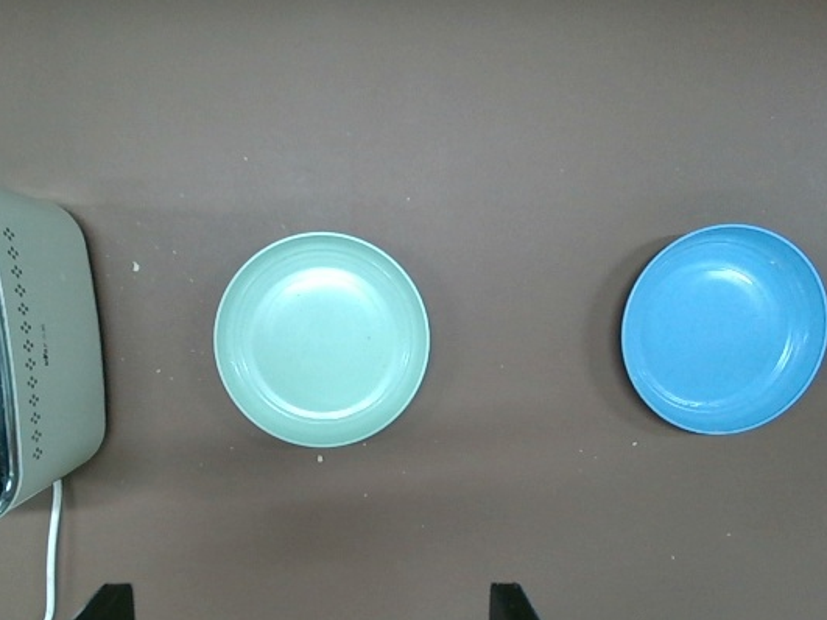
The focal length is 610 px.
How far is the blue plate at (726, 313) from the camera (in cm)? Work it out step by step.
Real size ≈ 19.6 cm
Edge pixels: (725, 225), (725, 433)
Size in the image = 433 - 225 = 208 px
Depth = focal length · real size / size in the image = 610 · 19.6 / 208 = 57.5 cm
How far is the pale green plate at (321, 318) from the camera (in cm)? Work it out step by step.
Real size ≈ 19.8 cm
Edge pixels: (322, 232), (322, 446)
Size in the image = 446 - 232 = 214 px
Depth = focal length · real size / size in the image = 610 · 19.8 / 214 = 56.4 cm
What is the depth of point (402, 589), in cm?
60.9
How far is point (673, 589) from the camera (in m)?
0.615
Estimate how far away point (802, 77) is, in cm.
55.5
